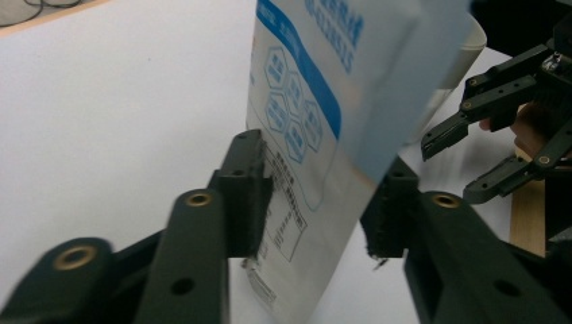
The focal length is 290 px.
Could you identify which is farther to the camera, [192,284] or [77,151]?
[77,151]

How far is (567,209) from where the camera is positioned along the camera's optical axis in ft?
0.862

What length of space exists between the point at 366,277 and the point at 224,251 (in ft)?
0.530

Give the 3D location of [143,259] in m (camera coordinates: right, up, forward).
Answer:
(-0.034, -0.024, 0.070)

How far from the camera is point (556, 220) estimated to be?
0.252m

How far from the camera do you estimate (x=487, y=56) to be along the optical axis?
1.407 feet

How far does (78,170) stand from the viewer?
0.703 feet

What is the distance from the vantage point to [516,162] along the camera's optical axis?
0.193 metres

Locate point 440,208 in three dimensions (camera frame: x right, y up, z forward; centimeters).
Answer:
(3.7, -1.1, 7.1)

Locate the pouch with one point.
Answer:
(304,127)

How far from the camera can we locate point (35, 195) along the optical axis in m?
0.198

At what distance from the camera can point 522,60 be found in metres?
0.210

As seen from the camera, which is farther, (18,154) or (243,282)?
(18,154)

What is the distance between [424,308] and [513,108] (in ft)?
0.747

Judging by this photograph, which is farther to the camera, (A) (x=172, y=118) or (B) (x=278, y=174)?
(A) (x=172, y=118)

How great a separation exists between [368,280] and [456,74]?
0.540 ft

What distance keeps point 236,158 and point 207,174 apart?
14.6cm

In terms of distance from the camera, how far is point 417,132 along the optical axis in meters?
0.279
